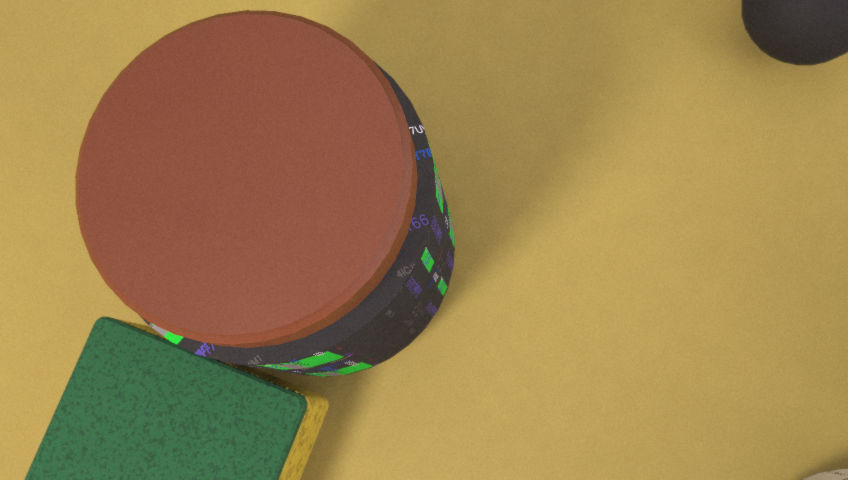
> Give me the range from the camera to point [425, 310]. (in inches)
10.4
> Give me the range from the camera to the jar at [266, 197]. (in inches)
7.8
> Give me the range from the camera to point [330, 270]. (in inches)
7.6
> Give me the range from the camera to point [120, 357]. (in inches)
10.4
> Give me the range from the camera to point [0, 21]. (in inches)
13.2
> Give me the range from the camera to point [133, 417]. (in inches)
10.2
